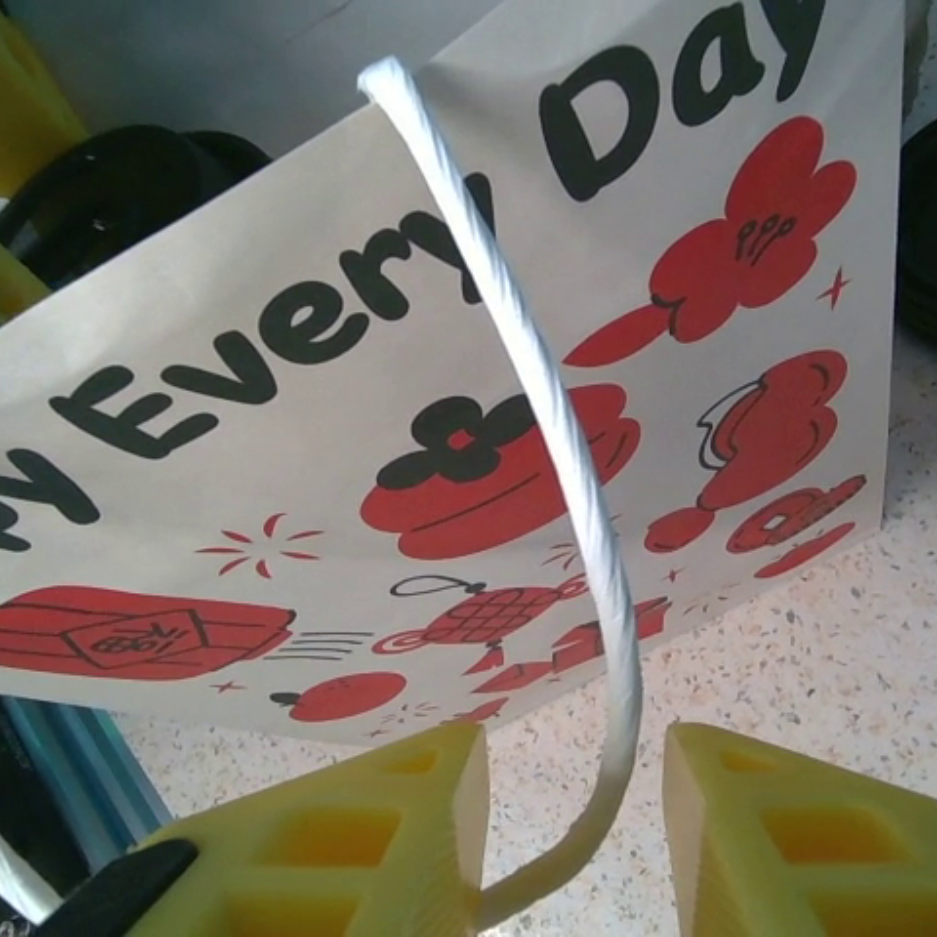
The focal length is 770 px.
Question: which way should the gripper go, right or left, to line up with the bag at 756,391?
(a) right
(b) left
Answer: (a)

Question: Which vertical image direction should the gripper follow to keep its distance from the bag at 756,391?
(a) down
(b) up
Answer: (a)

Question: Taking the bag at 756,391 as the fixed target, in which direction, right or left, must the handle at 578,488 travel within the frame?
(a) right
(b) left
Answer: (a)

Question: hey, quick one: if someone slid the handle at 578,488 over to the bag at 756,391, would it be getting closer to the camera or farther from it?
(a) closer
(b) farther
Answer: (b)

